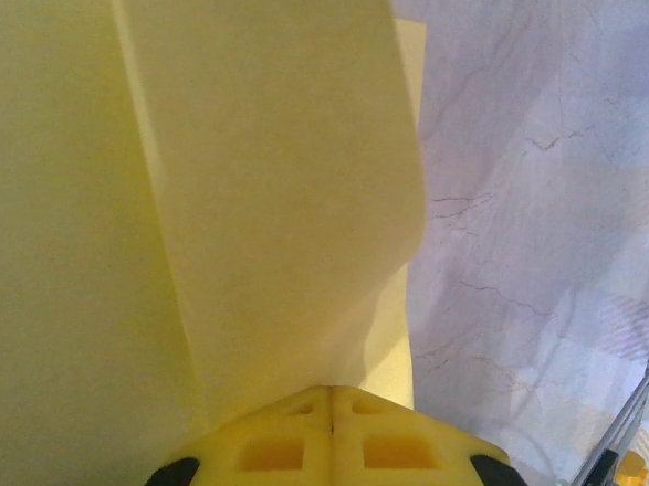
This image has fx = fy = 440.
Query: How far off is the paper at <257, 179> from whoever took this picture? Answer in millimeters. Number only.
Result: 69
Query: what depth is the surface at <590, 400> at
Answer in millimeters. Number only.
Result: 308
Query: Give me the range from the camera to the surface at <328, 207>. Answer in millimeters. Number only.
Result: 81
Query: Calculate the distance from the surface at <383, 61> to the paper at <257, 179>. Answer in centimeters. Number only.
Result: 3.6
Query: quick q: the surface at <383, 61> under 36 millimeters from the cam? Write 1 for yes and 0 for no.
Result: 0
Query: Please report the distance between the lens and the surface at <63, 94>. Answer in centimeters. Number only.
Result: 4.9
